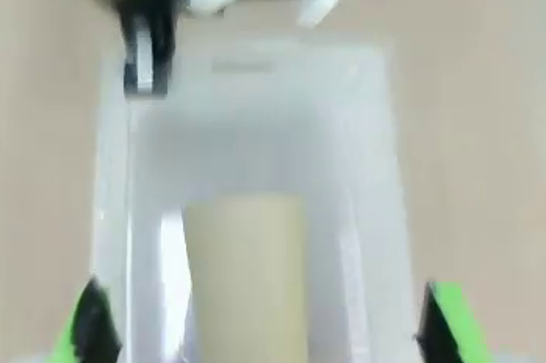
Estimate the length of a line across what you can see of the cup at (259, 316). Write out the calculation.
Physical size ≈ 6.6 cm
Opposite edges: (197, 318), (306, 315)
Apparent size = √((306 - 197)² + (318 - 315)²) = 109 px
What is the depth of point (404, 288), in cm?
43.0
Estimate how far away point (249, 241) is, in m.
0.310
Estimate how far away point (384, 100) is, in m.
0.482
